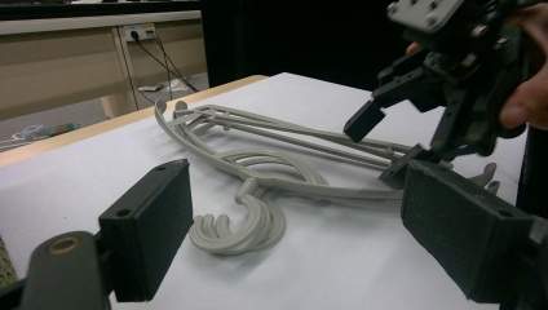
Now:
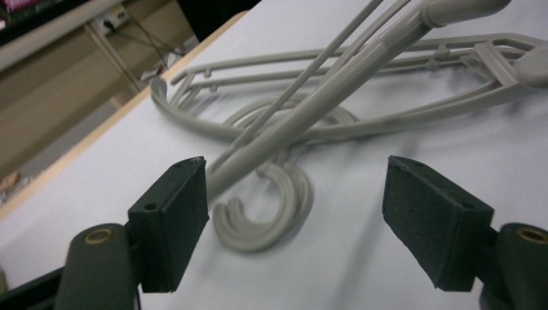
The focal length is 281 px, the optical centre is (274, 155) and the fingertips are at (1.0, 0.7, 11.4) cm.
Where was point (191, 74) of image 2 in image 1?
[213, 110]
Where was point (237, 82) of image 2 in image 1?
[246, 130]
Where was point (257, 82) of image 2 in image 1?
[262, 135]
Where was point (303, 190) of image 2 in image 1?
[276, 224]
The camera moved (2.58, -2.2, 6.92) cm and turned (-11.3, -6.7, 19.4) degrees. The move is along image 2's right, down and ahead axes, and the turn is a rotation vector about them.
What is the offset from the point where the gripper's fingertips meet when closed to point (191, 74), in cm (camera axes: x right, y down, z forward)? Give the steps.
In image 1: (213, 110)
Lens distortion: small
Without the rotation = (213, 110) rotated by (11.3, 6.7, -19.4) degrees = (223, 72)
Shift in x = 223 - 191 = 32 px
Pixels from centre = 223 - 274 = -51 px
Depth = (focal length × move right - pixels from centre × move ahead) / shift = (281 × 2.58 - (-51) × 6.92) / 32 = (724.98 - (-352.92)) / 32 = 1077.9 / 32 = 33.7 cm
Right of the camera = (x - centre x) × depth / focal length = (191 - 274) × 33.7 / 281 = -10.0 cm
Down from the camera = (y - centre y) × depth / focal length = (74 - 155) × 33.7 / 281 = -9.7 cm
Offset = (right, down, depth) - fingertips = (-10.0, -9.7, 33.7) - (1.0, 0.7, 11.4) = (-11.0, -10.4, 22.3) cm
Would closing now pinch that exact spot? no
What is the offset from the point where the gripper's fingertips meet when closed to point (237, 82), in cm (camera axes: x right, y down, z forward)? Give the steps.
In image 1: (246, 130)
Lens distortion: small
Without the rotation = (246, 130) rotated by (11.3, 6.7, -19.4) degrees = (262, 79)
Shift in x = 262 - 237 = 25 px
Pixels from centre = 262 - 274 = -12 px
Depth = (focal length × move right - pixels from centre × move ahead) / shift = (281 × 2.58 - (-12) × 6.92) / 25 = (724.98 - (-83.04)) / 25 = 808.02 / 25 = 32.3 cm
Right of the camera = (x - centre x) × depth / focal length = (237 - 274) × 32.3 / 281 = -4.3 cm
Down from the camera = (y - centre y) × depth / focal length = (82 - 155) × 32.3 / 281 = -8.4 cm
Offset = (right, down, depth) - fingertips = (-4.3, -8.4, 32.3) - (1.0, 0.7, 11.4) = (-5.3, -9.1, 20.9) cm
Would closing now pinch that exact spot? no
